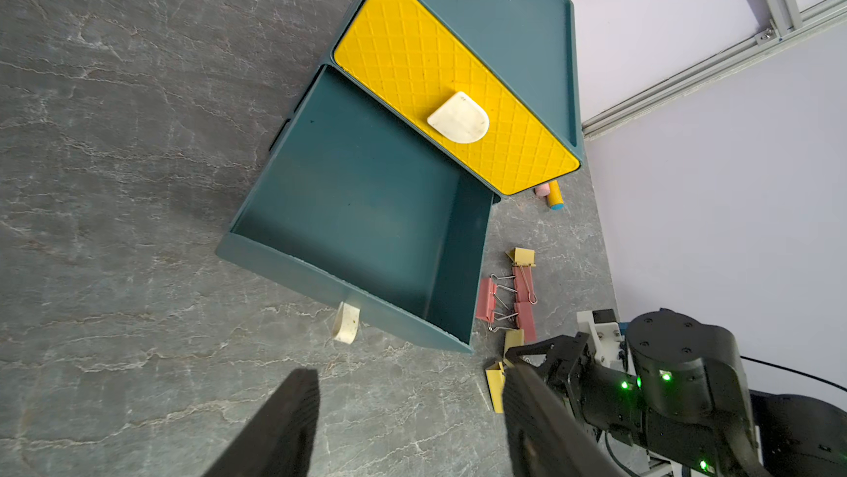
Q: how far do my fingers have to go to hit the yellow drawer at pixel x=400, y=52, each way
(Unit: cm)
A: left by 0.3 centimeters, up by 7.2 centimeters, forward by 15.4 centimeters
